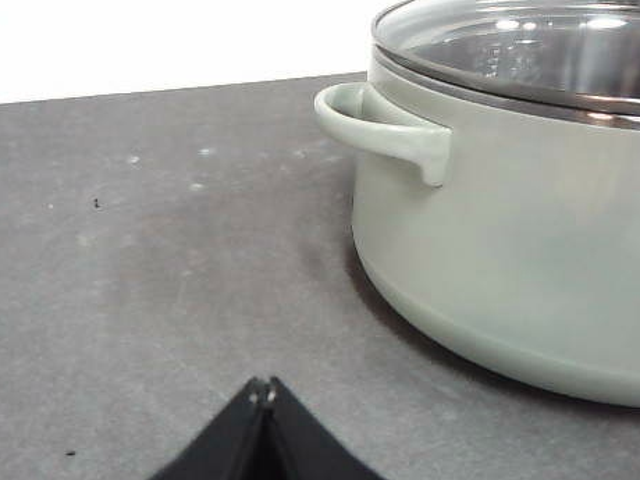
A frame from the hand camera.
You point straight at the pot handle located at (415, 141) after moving two inches right and one inch up.
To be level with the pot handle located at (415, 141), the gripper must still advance five inches.
